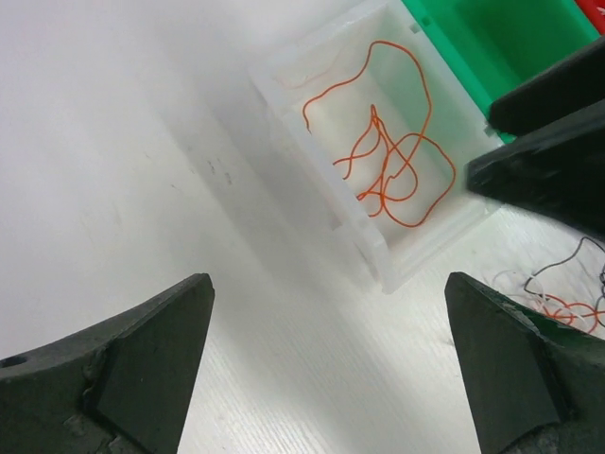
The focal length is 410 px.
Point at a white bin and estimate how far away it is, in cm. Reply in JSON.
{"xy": [319, 61], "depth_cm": 29.0}
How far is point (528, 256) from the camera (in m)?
0.361
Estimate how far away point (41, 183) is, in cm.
30.3
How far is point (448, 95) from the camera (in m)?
0.284
